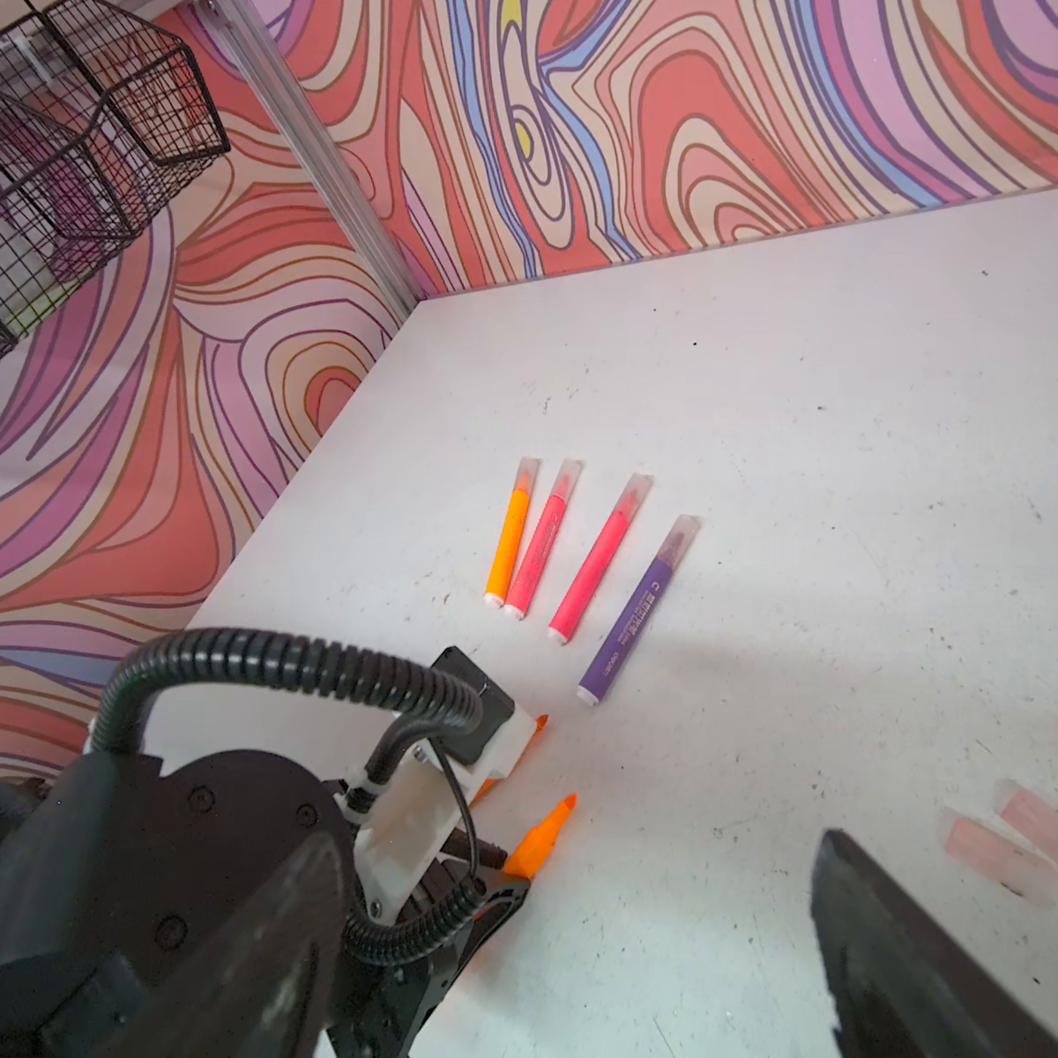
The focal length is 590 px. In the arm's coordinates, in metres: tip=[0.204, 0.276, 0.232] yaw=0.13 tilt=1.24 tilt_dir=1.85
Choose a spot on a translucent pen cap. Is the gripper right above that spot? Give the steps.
Translucent pen cap: pixel (685, 526)
Going straight down, the gripper lands at: (777, 1022)
Gap right in the image ≈ -0.005 m
Gap up in the image ≈ 0.256 m
Image right, in the arm's axes = (cos(yaw), sin(yaw)) = (cos(0.13), sin(0.13)) = (0.992, 0.130)
Image up, in the arm's axes = (-sin(yaw), cos(yaw)) = (-0.130, 0.992)
Move = gap right · image right + gap up · image up = -0.005 · (0.992, 0.130) + 0.256 · (-0.130, 0.992) = (-0.038, 0.253) m
Target = tip + move = (0.204, 0.276) + (-0.038, 0.253) = (0.166, 0.529) m
Distance to move = √((-0.038)² + 0.253²) = 0.256 m
Lined up (within 0.02 m)? 0.256 ≥ 0.02, so no
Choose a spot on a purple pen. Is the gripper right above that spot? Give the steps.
Purple pen: pixel (621, 641)
Going straight down, the gripper lands at: (777, 1022)
Gap right in the image ≈ -0.056 m
Gap up in the image ≈ 0.181 m
Image right, in the arm's axes = (cos(yaw), sin(yaw)) = (cos(0.13), sin(0.13)) = (0.992, 0.130)
Image up, in the arm's axes = (-sin(yaw), cos(yaw)) = (-0.130, 0.992)
Move = gap right · image right + gap up · image up = -0.056 · (0.992, 0.130) + 0.181 · (-0.130, 0.992) = (-0.079, 0.172) m
Target = tip + move = (0.204, 0.276) + (-0.079, 0.172) = (0.125, 0.448) m
Distance to move = √((-0.079)² + 0.172²) = 0.189 m
Lined up (within 0.02 m)? 0.189 ≥ 0.02, so no
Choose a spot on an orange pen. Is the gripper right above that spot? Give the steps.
Orange pen: pixel (526, 465)
Going straight down, the gripper lands at: (777, 1022)
Gap right in the image ≈ -0.132 m
Gap up in the image ≈ 0.361 m
Image right, in the arm's axes = (cos(yaw), sin(yaw)) = (cos(0.13), sin(0.13)) = (0.992, 0.130)
Image up, in the arm's axes = (-sin(yaw), cos(yaw)) = (-0.130, 0.992)
Move = gap right · image right + gap up · image up = -0.132 · (0.992, 0.130) + 0.361 · (-0.130, 0.992) = (-0.178, 0.341) m
Target = tip + move = (0.204, 0.276) + (-0.178, 0.341) = (0.026, 0.617) m
Distance to move = √((-0.178)² + 0.341²) = 0.385 m
Lined up (within 0.02 m)? 0.385 ≥ 0.02, so no
